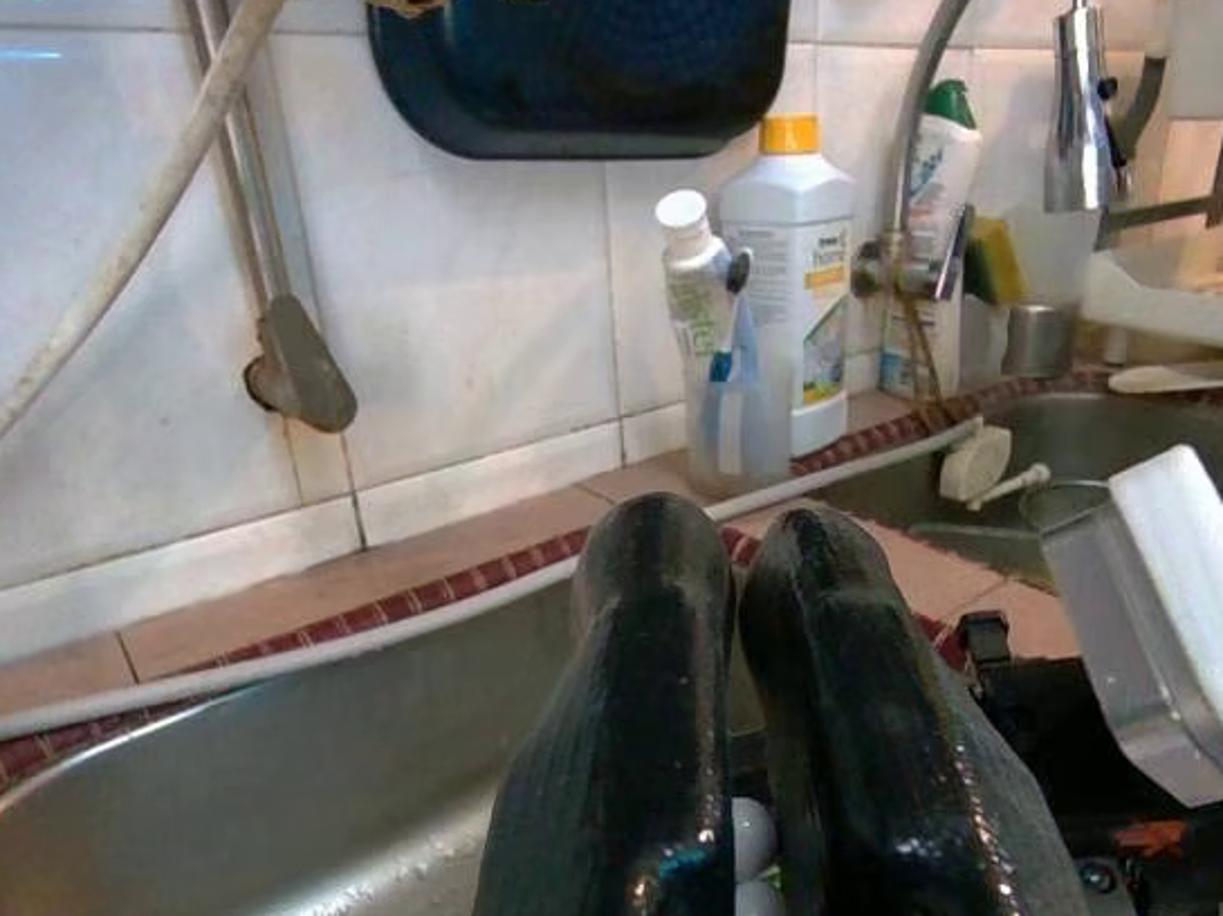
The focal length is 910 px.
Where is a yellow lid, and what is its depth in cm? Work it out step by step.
Pixel: (786, 135)
Opposite edges: (761, 134), (817, 134)
Apparent span = 817 − 761 = 56 px
Physical span ≈ 3.8 cm
Depth = focal length × physical span ÷ apparent span = 910 × 3.8 ÷ 56 = 61.8 cm
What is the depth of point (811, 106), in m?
0.660
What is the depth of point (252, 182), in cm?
42.4
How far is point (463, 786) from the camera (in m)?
0.514
